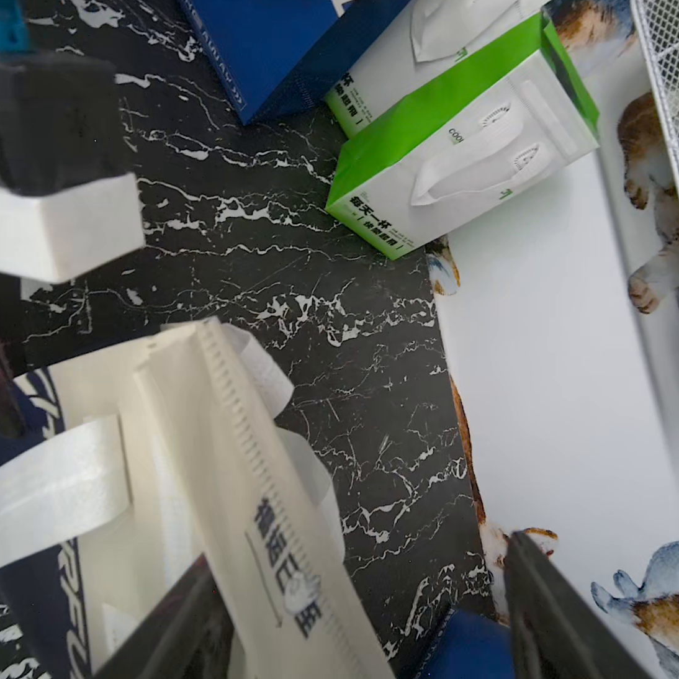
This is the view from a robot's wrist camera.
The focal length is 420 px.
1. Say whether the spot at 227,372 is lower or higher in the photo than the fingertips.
higher
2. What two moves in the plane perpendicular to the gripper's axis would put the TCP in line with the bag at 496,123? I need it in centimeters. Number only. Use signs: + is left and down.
[-10, -7]
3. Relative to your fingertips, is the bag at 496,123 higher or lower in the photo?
higher
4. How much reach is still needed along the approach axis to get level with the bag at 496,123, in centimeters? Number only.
32
